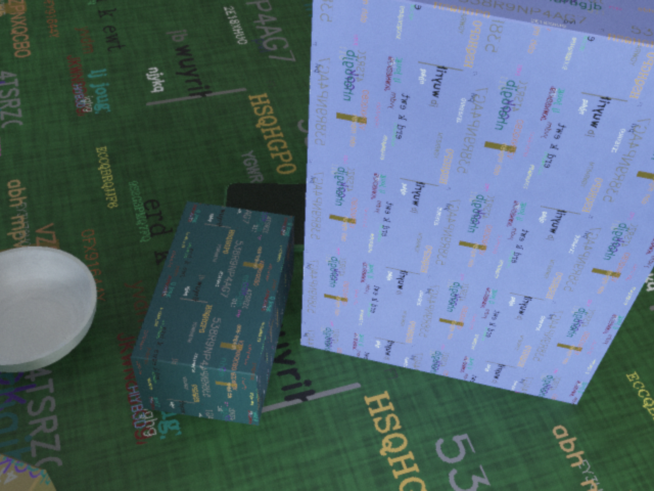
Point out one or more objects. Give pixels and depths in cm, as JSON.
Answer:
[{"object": "box", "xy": [506, 174], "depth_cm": 40.8}, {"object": "bowl", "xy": [20, 309], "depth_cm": 57.4}]

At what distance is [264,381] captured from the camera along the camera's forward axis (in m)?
0.52

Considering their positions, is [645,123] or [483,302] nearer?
[645,123]

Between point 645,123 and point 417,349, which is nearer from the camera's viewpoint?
point 645,123

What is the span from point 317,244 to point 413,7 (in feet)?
0.57

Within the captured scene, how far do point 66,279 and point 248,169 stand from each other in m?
0.18

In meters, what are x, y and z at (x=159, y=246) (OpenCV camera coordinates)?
(-0.127, 0.000, 0.622)

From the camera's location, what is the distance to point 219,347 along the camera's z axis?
0.49 m

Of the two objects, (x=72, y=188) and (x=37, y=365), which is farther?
(x=72, y=188)

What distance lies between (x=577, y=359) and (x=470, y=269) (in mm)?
104

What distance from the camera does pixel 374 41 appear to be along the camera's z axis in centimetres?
36.7

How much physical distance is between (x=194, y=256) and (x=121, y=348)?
8.7 cm

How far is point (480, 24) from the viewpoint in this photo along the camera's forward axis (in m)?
0.35

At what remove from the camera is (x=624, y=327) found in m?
0.59

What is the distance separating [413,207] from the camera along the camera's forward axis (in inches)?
17.35

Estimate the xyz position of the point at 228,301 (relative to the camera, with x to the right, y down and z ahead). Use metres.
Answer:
(-0.062, 0.035, 0.513)

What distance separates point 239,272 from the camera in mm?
528

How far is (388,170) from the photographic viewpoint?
424 mm
